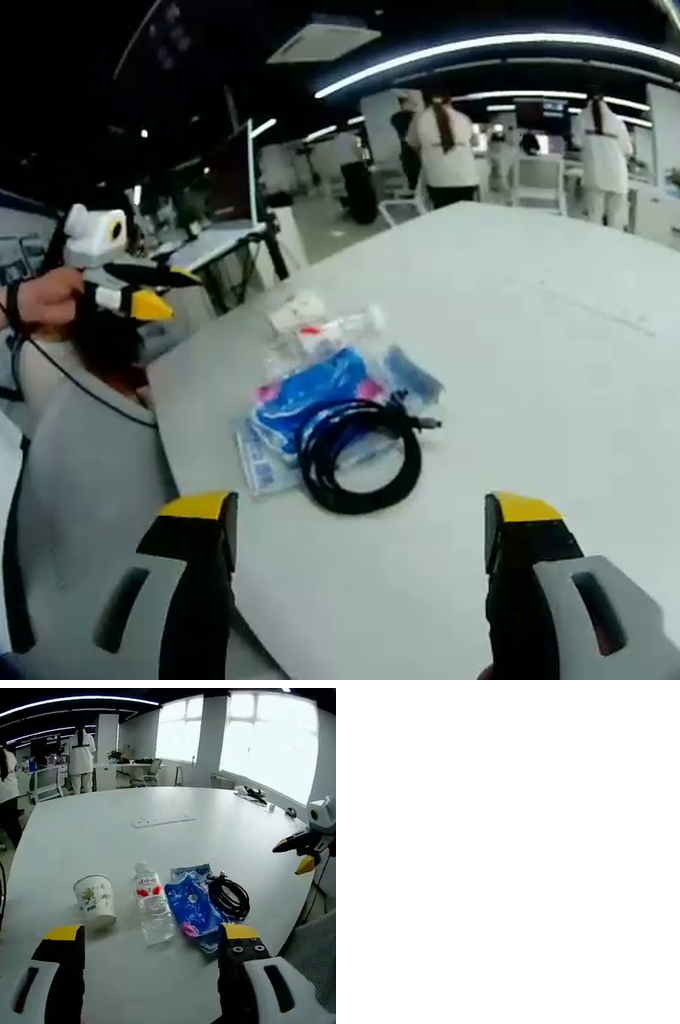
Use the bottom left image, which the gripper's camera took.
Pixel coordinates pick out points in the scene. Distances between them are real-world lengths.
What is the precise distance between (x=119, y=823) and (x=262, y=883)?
20.77 inches

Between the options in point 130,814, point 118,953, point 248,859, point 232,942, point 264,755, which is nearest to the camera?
point 232,942

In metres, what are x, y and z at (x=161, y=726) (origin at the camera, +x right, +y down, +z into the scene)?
(-0.094, -3.651, 3.473)

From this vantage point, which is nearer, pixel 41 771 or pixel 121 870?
pixel 121 870

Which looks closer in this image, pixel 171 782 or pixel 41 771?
pixel 41 771

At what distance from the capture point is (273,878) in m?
0.433

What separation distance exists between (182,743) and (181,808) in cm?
344.1

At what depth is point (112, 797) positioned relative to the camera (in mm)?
839

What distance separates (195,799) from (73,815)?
0.747 m

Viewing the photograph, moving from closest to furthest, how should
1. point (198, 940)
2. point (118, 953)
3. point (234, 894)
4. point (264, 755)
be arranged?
point (118, 953)
point (198, 940)
point (234, 894)
point (264, 755)

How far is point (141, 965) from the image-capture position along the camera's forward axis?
20.8 centimetres

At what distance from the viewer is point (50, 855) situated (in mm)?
378

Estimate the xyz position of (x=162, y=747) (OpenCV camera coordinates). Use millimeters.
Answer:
(-84, -2978, 3733)

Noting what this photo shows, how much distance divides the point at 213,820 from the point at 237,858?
29.5 cm

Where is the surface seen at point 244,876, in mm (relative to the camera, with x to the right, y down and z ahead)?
(219, 57, 424)

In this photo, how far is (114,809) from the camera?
2.254 feet

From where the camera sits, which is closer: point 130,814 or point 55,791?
point 130,814

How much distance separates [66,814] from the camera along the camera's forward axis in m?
0.611

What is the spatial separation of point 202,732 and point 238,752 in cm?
96.0

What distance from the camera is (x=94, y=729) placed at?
13.885 feet

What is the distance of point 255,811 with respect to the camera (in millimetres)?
1082

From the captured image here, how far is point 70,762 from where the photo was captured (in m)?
1.948

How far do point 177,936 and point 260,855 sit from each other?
1.486ft
